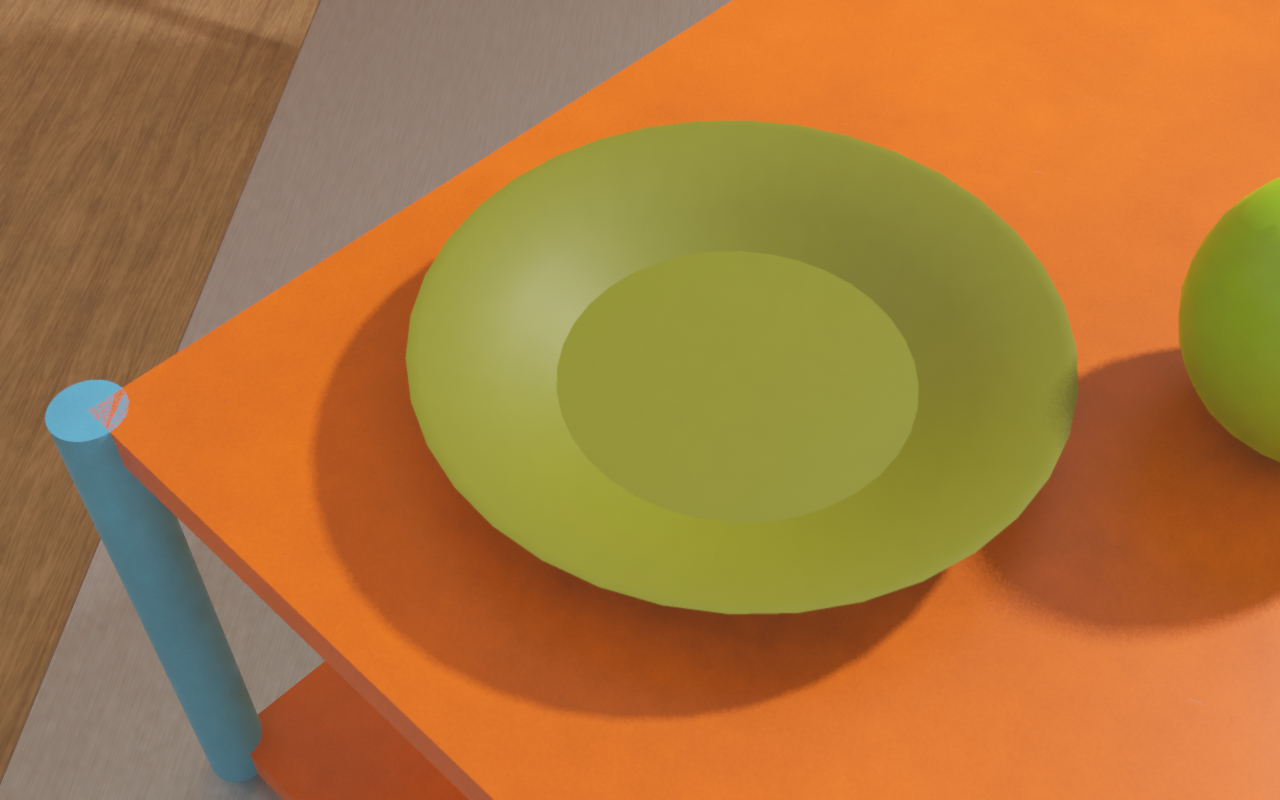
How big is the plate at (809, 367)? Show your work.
Actual size ≈ 15.4 cm
Edges: (407, 367), (1076, 367)
Apparent size = 1076 - 407 = 669 px
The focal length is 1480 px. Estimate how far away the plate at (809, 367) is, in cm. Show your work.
Distance = focal length · actual size / apparent size = 1480 · 15.4 / 669 = 34.1 cm
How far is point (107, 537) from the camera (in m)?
0.386
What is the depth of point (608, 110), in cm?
43.6
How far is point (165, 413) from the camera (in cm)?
36.1
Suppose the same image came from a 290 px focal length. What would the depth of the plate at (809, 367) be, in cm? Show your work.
Distance = focal length · actual size / apparent size = 290 · 15.4 / 669 = 6.7 cm
